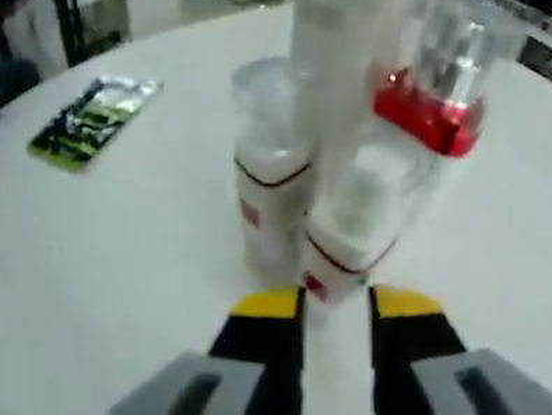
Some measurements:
The camera sees pixel (180, 57) at a depth of 36.2 cm.
The image puts pixel (407, 267) at a depth of 18.1 cm.
Comparing pixel (337, 199) with pixel (143, 81), the object at greater depth is pixel (143, 81).
The distance between the camera and pixel (364, 9) comes out to 7.7 cm.
As the crow flies, pixel (380, 196) to pixel (364, 9) is 6.2 cm.
The camera sees pixel (380, 196) at a depth of 7.9 cm.
The segment joining pixel (143, 81) and pixel (337, 199) has a length of 33.8 cm.
